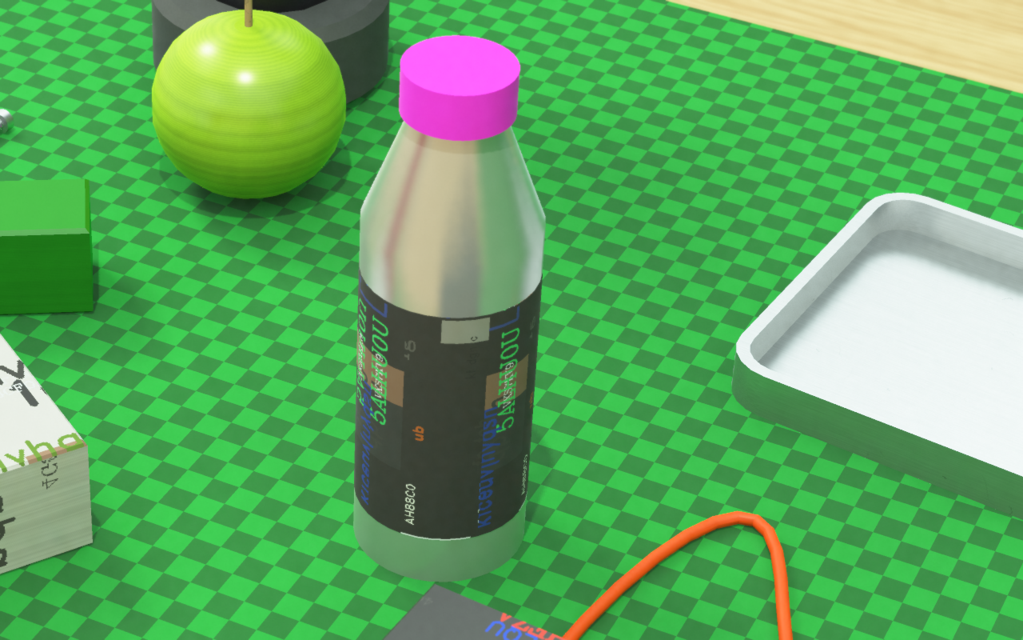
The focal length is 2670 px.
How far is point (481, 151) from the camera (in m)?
0.668
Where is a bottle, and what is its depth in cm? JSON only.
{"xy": [447, 322], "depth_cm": 68.4}
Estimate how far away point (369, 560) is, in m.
0.741
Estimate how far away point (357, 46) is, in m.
0.924
